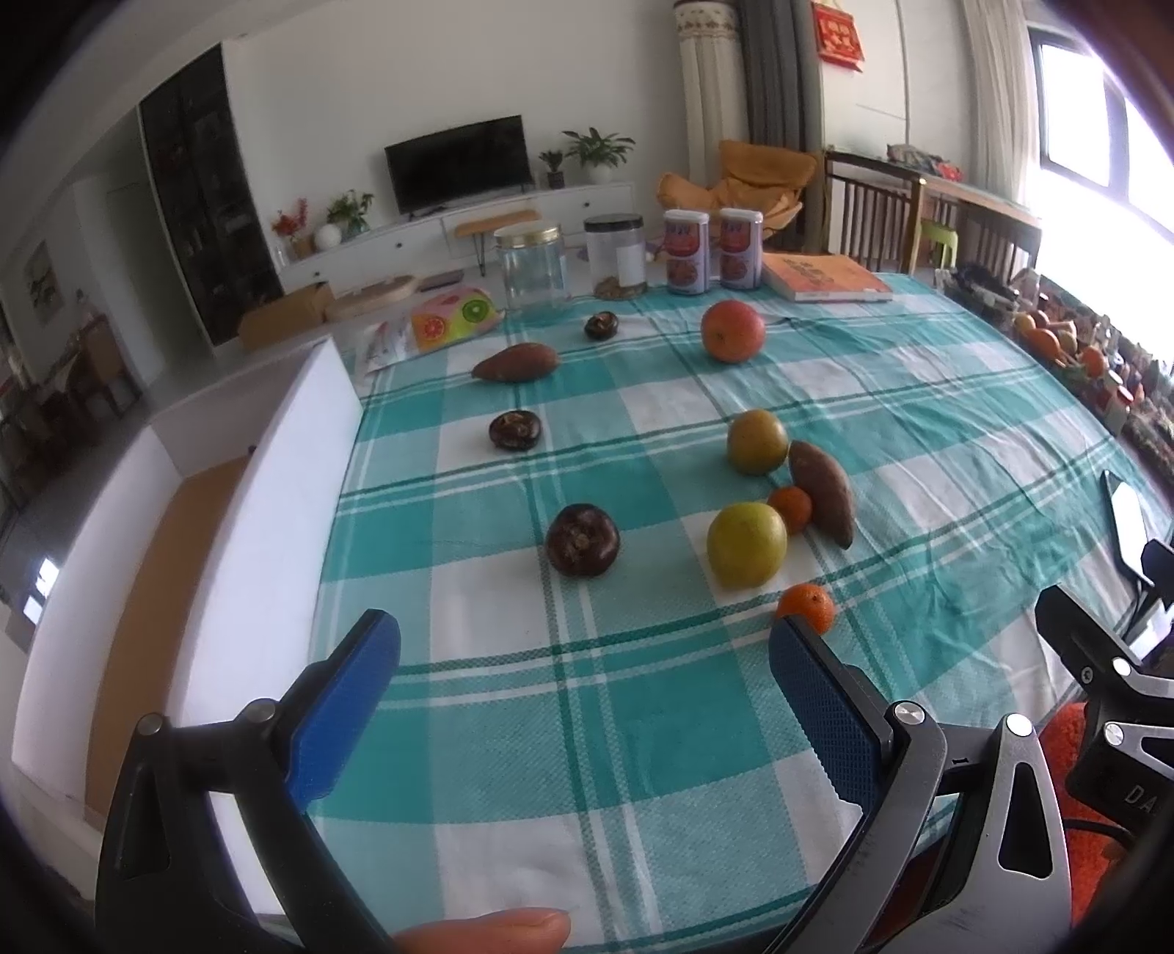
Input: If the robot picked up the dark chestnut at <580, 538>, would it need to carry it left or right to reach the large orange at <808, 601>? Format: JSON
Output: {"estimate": "right"}
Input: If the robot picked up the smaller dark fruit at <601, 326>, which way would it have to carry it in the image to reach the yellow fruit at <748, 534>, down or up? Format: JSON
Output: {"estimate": "down"}
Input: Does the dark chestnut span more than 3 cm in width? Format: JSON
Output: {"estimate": true}
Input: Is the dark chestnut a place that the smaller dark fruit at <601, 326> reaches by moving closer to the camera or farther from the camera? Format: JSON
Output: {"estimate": "closer"}
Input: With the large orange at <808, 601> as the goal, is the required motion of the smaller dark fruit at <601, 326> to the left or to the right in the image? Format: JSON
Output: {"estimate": "right"}
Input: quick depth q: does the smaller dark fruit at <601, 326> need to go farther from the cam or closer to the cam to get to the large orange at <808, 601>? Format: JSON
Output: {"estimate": "closer"}
